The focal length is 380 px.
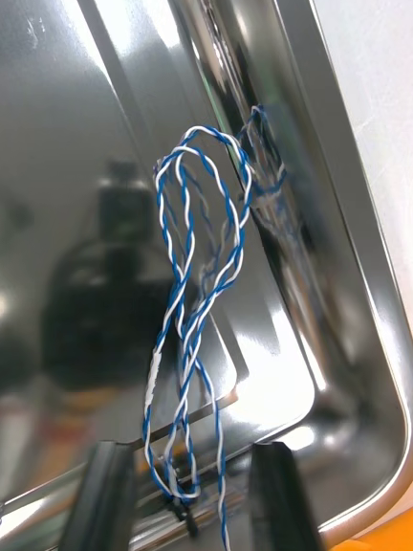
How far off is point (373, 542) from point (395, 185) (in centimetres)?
16.2

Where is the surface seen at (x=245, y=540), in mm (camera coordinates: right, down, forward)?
(14, 96, 137)

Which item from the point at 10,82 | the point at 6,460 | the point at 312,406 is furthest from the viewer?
the point at 312,406

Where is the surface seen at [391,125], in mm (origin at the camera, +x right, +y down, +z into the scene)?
(72, -58, 147)

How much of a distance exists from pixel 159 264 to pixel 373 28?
118mm

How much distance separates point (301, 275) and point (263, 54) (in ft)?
0.25

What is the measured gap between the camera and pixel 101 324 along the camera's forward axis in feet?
0.45

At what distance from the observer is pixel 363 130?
145 millimetres

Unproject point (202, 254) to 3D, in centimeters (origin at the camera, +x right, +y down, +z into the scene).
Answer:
(-0.2, -0.8, 13.9)

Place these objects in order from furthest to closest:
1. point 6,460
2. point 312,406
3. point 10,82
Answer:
point 312,406 > point 6,460 > point 10,82

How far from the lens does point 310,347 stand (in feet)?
0.50

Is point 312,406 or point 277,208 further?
point 312,406

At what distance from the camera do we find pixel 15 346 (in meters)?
0.13

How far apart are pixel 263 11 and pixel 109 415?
0.471ft

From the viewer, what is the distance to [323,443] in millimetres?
155

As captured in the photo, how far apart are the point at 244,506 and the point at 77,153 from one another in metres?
0.14

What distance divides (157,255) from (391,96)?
0.356 feet

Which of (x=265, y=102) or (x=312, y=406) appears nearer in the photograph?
(x=265, y=102)

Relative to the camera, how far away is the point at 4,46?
0.373 ft

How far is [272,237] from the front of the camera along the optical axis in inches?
5.57

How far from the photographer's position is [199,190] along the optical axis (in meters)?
0.13

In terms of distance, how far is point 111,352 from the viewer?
0.453 feet
